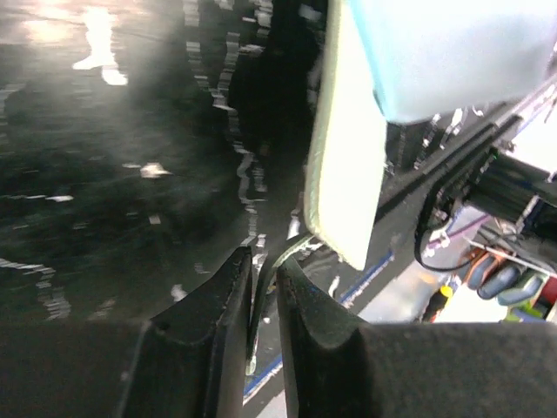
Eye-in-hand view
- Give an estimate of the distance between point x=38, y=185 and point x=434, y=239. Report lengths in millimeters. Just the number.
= 435
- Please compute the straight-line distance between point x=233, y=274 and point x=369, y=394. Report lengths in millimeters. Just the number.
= 80
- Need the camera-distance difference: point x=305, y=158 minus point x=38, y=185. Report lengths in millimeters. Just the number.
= 76
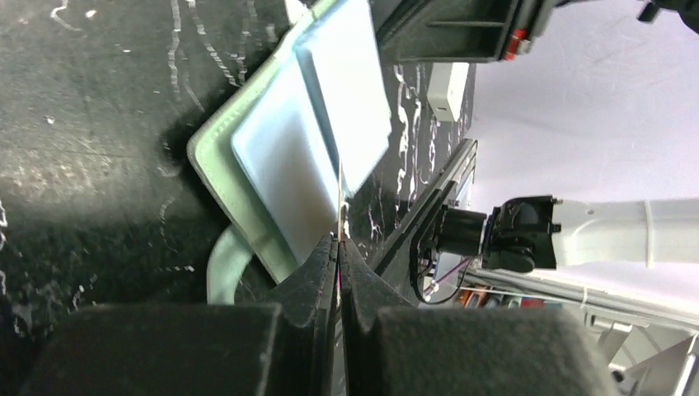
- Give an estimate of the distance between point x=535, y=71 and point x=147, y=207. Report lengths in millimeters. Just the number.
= 663
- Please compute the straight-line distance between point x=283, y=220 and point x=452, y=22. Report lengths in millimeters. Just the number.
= 161
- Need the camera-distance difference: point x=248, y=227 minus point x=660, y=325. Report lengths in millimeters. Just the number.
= -507
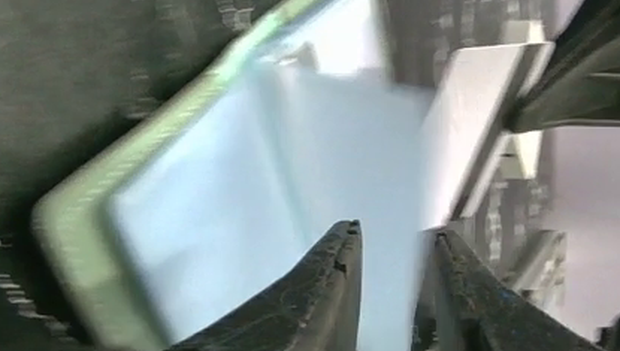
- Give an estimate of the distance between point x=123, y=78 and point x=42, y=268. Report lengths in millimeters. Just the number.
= 43
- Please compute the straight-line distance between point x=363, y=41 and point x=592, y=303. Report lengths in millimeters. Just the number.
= 624
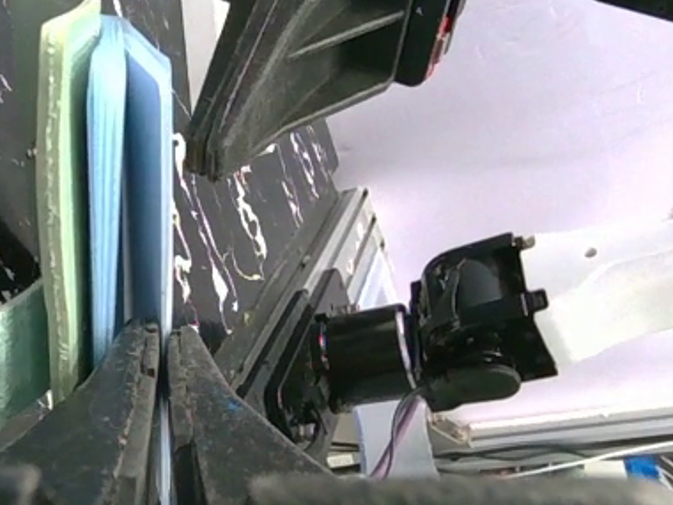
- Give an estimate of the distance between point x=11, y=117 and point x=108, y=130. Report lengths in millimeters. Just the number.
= 179
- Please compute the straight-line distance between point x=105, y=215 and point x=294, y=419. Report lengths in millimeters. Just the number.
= 358
